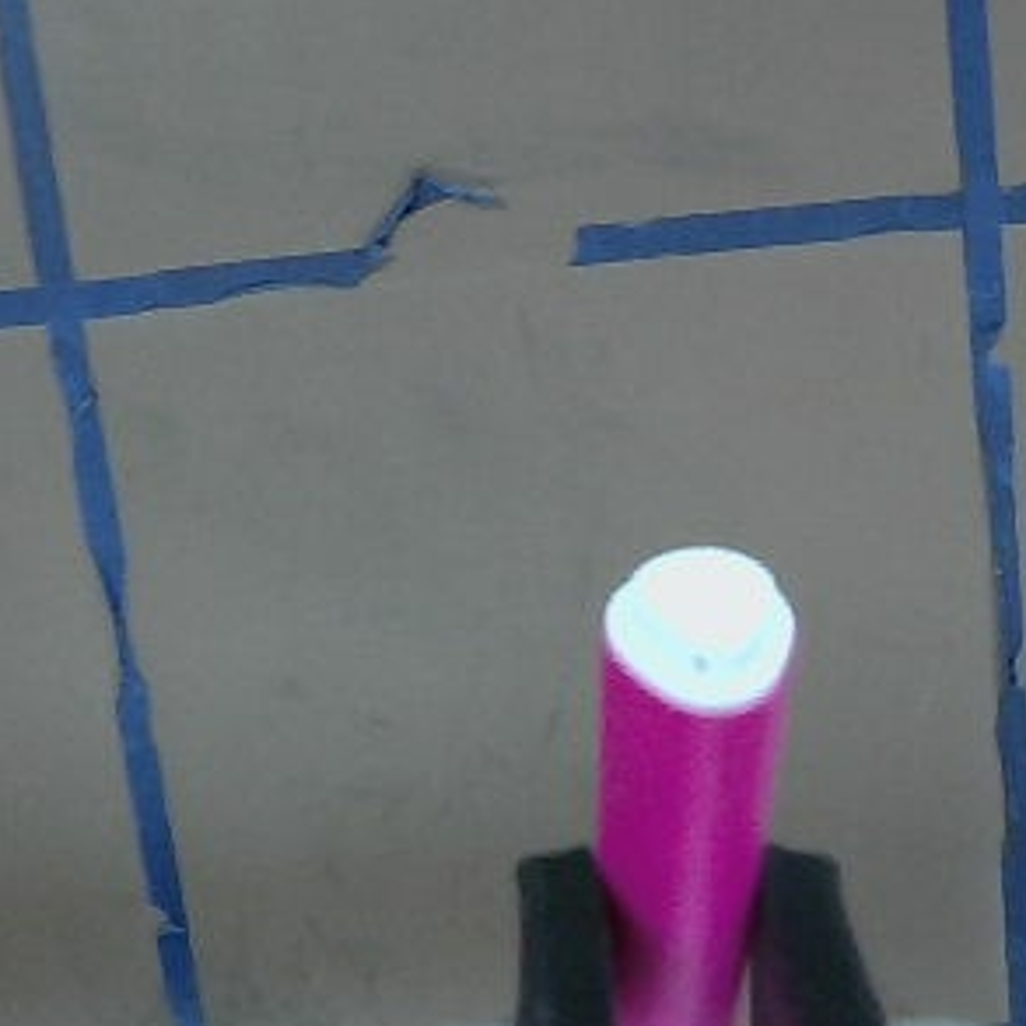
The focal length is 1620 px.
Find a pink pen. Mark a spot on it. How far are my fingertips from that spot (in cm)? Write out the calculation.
Where the fingertips would meet: at (679, 976), depth ≈ 16.0 cm
Pink pen: at (702, 625), depth ≈ 13.0 cm
Forward = object depth − fingertip depth = 13.0 − 16.0 = -3.0 cm
Right of the fingertips ≈ 0.0 cm
Down from the fingertips ≈ -3.9 cm
Total distance = √(forward² + right² + down²) = √((-3.0)² + 0.0² + (-3.9)²) = 4.9 cm
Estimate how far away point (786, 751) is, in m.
0.445
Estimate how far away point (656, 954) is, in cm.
14.6
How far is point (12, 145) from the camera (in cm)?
41.6
